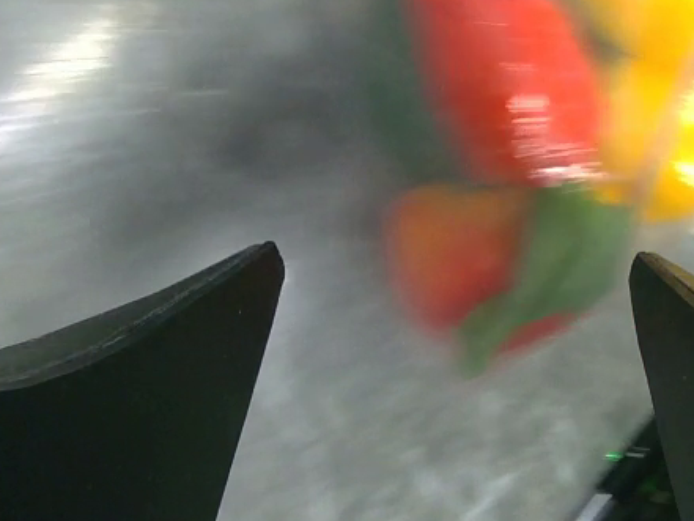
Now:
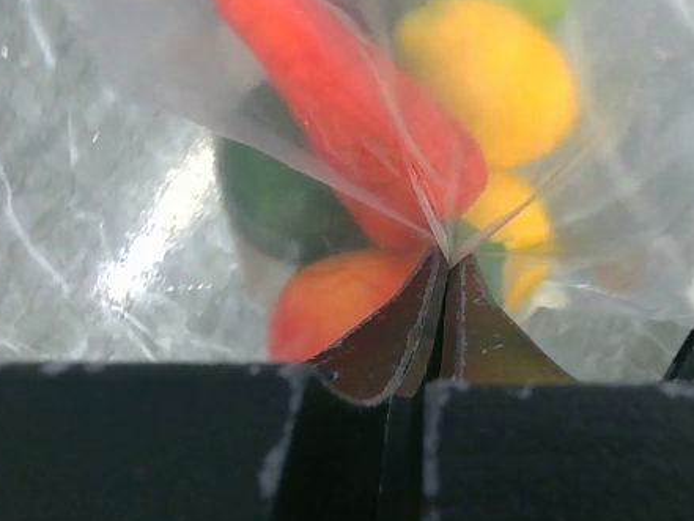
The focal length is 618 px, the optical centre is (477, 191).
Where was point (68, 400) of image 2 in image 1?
on the gripper
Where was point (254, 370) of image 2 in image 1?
on the gripper
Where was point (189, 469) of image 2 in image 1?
on the gripper
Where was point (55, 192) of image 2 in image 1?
out of view
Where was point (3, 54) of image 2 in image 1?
out of view
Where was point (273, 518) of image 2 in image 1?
on the gripper
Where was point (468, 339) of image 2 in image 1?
on the gripper
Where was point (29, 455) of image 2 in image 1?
on the gripper
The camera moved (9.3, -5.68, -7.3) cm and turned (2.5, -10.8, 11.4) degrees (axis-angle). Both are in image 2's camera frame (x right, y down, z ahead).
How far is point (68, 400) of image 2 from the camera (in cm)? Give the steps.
In image 1: it moves with the camera, so can't triangulate
Depth by eye ≈ 3.3 cm
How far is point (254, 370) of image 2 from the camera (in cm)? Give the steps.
In image 1: it moves with the camera, so can't triangulate
Depth by eye ≈ 3.4 cm
